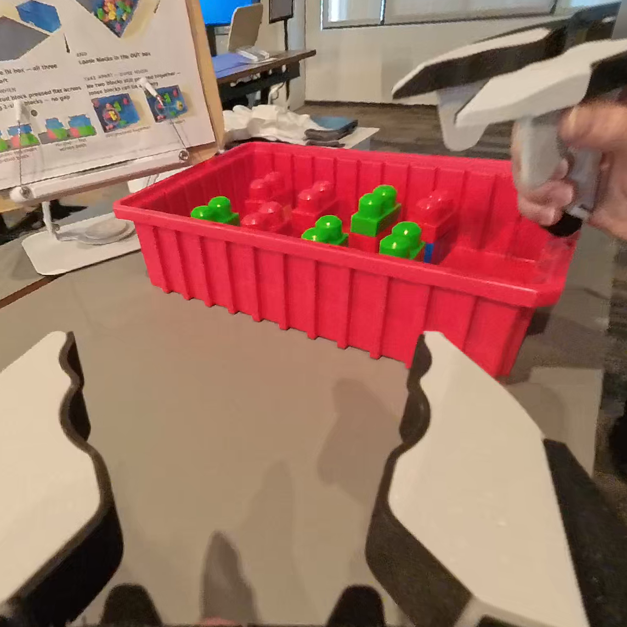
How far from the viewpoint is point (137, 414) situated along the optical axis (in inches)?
13.43

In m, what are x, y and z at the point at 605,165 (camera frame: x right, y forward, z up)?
(0.174, 0.314, 0.087)

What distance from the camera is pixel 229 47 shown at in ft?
9.363

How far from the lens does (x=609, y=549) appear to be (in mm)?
69

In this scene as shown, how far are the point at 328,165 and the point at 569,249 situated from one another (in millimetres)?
337

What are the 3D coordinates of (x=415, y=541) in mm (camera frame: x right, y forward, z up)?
(15, 66, -35)

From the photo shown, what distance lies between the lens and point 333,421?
1.123ft

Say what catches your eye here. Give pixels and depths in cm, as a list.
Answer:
- mega blocks [376, 210]: 51.4 cm
- grey table [224, 401]: 35.6 cm

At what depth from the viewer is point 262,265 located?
0.419 m

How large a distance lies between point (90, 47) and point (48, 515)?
22.66 inches

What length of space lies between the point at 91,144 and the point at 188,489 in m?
0.421

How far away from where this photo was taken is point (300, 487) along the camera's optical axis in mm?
290

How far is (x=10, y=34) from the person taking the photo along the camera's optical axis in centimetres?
44.2

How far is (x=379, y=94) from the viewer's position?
5.416 metres
